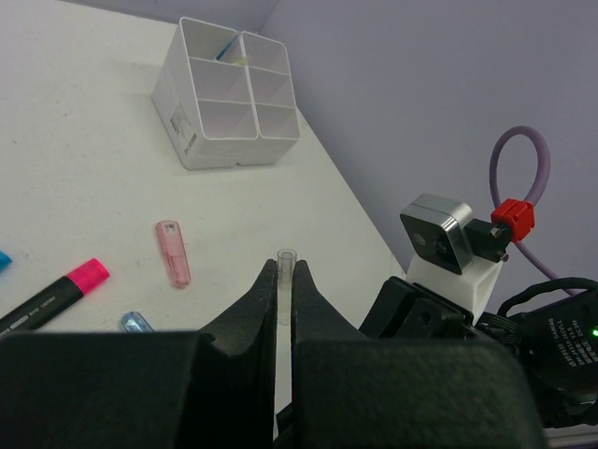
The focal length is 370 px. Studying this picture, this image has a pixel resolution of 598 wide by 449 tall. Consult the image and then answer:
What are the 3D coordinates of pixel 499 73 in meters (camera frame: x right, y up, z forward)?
(0.315, 0.249, 0.584)

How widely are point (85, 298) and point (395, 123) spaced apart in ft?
1.961

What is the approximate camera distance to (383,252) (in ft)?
2.325

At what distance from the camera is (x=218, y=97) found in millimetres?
555

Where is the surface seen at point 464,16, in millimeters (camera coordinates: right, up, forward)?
(265, 349, 597)

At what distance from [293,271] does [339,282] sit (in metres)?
0.467

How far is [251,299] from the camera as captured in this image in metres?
0.105

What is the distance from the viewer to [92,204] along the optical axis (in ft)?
1.339

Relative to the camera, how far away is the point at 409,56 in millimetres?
668

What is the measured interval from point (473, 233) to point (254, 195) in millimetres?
412

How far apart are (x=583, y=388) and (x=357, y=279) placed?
0.409m

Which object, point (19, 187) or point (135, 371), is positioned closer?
point (135, 371)

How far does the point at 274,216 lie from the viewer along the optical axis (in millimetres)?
576

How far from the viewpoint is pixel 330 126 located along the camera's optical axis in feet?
2.645

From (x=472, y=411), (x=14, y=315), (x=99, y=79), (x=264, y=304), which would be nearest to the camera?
(x=472, y=411)

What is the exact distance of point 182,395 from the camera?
3.4cm

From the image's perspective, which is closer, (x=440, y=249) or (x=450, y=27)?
(x=440, y=249)

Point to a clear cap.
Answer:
[286,257]
